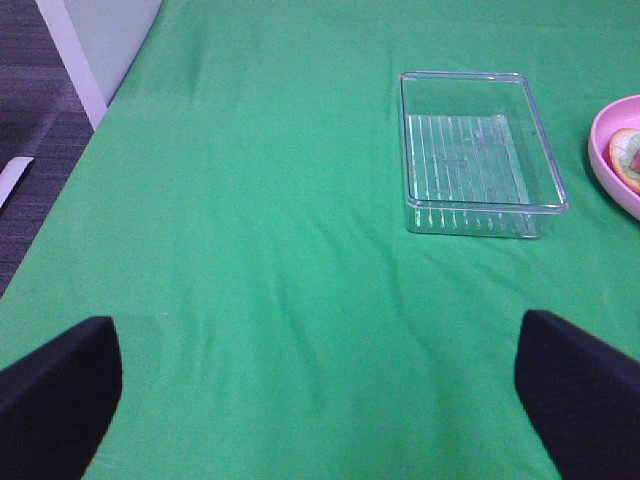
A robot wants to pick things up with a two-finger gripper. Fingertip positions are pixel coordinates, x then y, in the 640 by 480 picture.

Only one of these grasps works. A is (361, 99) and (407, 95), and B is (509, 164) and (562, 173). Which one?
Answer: B

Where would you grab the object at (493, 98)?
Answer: [[499, 148], [554, 142]]

